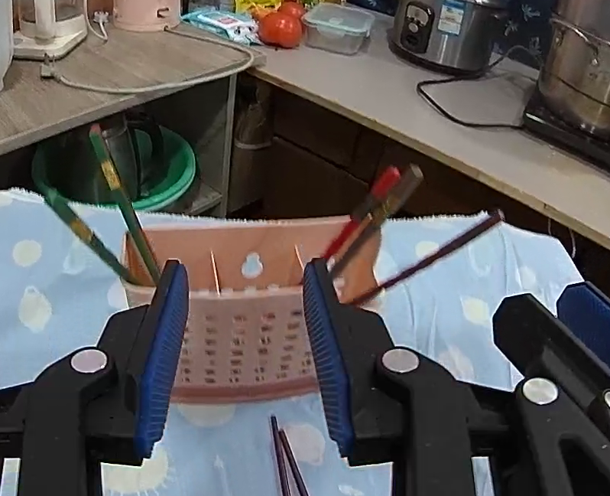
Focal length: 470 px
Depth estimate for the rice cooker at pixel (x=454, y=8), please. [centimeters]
The rice cooker at pixel (x=454, y=8) has a depth from the camera of 83.8 cm.
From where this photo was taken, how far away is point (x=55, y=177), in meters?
Point (x=55, y=177) is at a depth of 0.849 m.
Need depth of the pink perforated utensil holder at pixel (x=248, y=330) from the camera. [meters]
From the lens, the pink perforated utensil holder at pixel (x=248, y=330) is about 0.316 m away.
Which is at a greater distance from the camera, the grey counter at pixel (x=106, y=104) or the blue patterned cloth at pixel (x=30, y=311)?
Of the pair the grey counter at pixel (x=106, y=104) and the blue patterned cloth at pixel (x=30, y=311), the one farther out is the grey counter.
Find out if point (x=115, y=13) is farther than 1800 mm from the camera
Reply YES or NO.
NO.
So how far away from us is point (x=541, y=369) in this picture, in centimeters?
From where the picture was taken, point (x=541, y=369) is about 11.0 cm away.
